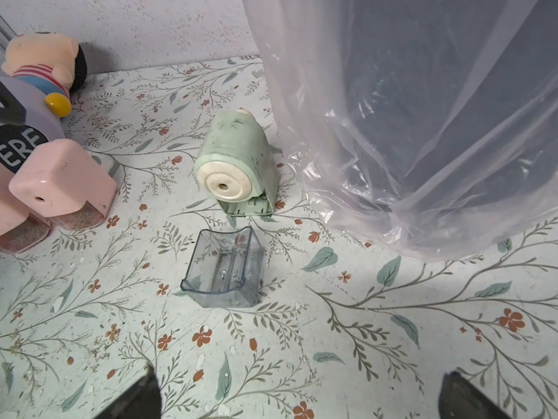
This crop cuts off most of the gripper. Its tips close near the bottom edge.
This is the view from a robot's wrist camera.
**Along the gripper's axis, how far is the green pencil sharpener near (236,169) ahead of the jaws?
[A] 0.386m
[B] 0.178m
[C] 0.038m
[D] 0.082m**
B

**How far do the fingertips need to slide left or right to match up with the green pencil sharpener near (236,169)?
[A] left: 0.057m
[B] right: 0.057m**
A

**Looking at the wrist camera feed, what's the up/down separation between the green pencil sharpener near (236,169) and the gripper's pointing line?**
Up: 0.018m

